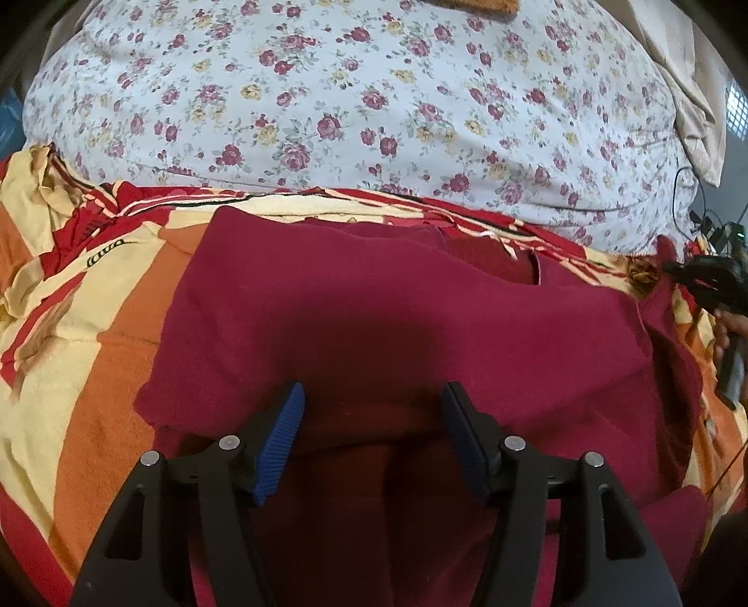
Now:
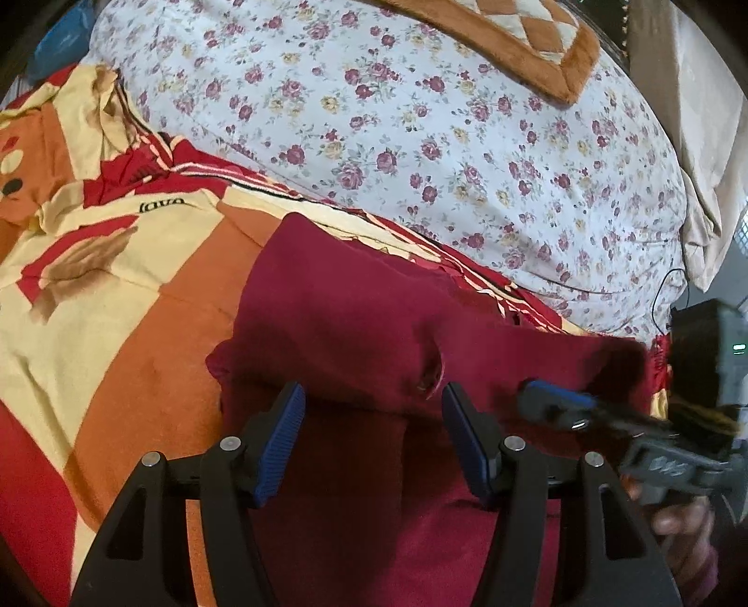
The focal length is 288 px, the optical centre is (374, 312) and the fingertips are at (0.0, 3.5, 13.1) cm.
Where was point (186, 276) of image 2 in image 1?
[124, 316]
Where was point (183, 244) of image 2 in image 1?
[123, 284]
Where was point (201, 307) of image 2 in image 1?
[137, 346]
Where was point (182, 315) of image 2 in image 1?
[120, 360]
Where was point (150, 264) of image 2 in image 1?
[91, 315]
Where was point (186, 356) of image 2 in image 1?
[126, 404]
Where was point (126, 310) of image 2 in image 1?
[74, 370]
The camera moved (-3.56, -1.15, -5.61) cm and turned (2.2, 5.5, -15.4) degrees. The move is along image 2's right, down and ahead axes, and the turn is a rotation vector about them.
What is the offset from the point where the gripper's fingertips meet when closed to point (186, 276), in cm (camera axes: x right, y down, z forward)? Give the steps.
Same point in image 1: (124, 316)
Lens distortion: too large to triangulate
Estimated depth ≈ 17.9 cm
Right of the camera ≈ -13.9 cm
Down from the camera ≈ -2.7 cm
Offset = (right, down, depth) - fingertips = (-13.9, -2.7, 17.9) - (0.0, 3.5, 13.1) = (-13.9, -6.2, 4.8) cm
Between the fingers? no
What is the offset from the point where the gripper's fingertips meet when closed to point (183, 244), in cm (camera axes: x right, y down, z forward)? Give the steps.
Same point in image 1: (123, 284)
Lens distortion: too large to triangulate
Estimated depth ≈ 19.5 cm
Right of the camera ≈ -15.8 cm
Down from the camera ≈ -5.6 cm
Offset = (right, down, depth) - fingertips = (-15.8, -5.6, 19.5) - (0.0, 3.5, 13.1) = (-15.8, -9.1, 6.4) cm
Between the fingers? no
